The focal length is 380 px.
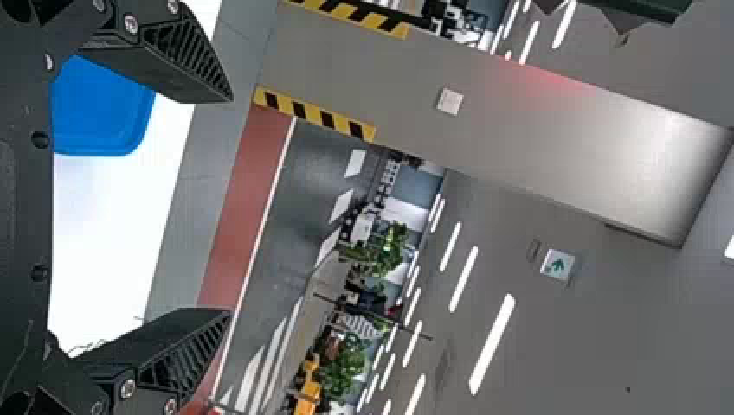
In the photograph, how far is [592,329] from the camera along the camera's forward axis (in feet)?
8.564

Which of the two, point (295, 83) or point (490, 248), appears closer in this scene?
point (295, 83)

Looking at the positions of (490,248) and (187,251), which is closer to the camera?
(187,251)

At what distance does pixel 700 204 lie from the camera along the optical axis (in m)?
2.058

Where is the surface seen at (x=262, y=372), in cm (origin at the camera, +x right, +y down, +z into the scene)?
(-153.5, 243.7, 543.9)

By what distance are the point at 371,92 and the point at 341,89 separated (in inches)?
6.99

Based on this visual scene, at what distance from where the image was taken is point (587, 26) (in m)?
4.764

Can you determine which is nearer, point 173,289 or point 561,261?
point 173,289

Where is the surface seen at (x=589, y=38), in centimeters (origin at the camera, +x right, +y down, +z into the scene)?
(274.1, -207.2, 458.4)

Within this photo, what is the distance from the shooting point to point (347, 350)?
10.973m

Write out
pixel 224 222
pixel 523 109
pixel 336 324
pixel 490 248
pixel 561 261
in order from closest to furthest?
pixel 523 109
pixel 224 222
pixel 561 261
pixel 490 248
pixel 336 324

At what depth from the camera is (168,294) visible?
2.150m

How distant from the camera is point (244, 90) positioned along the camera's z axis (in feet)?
7.174

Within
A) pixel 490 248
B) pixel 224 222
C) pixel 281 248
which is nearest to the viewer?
pixel 224 222

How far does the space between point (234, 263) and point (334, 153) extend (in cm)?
265.1

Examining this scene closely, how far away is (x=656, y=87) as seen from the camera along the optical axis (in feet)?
9.469

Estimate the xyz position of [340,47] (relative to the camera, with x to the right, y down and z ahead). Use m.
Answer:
(-0.161, -0.937, 2.202)

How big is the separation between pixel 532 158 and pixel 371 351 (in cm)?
1088.7

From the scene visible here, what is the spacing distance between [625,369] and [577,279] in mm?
951

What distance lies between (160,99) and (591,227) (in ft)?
11.192

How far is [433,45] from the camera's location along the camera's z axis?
213.9 centimetres

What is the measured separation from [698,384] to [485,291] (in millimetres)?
3545

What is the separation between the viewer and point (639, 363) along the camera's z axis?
6.895 ft
